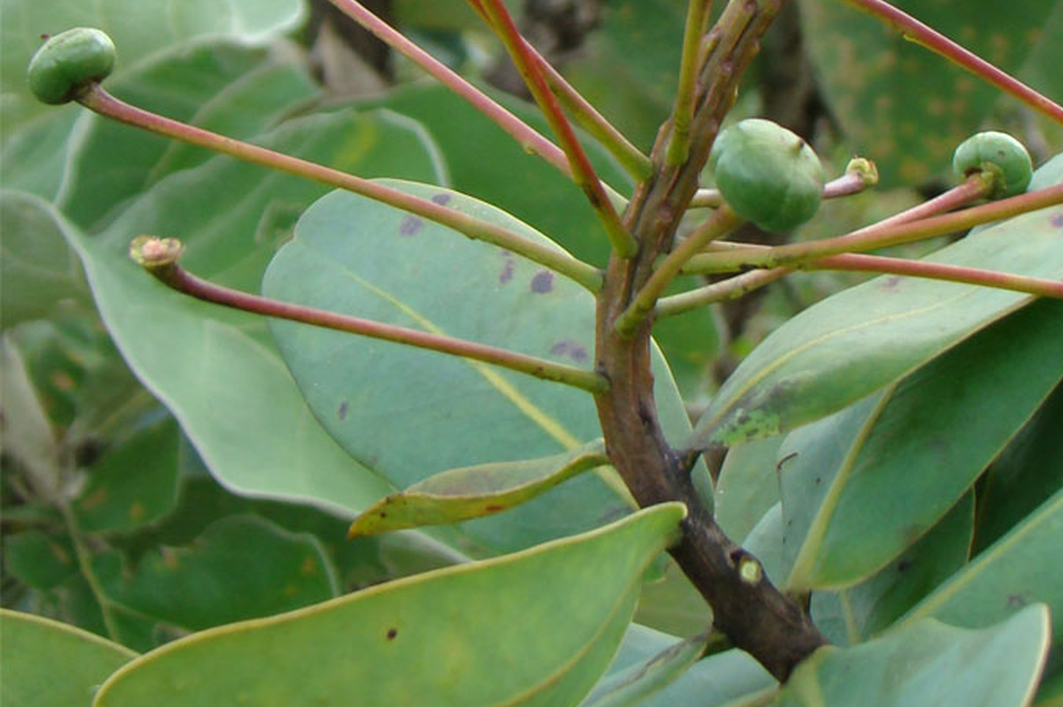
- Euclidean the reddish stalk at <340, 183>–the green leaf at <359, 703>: 0.059m
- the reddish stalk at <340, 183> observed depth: 0.290m
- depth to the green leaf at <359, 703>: 0.267m
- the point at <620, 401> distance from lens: 0.301m
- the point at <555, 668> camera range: 0.277m
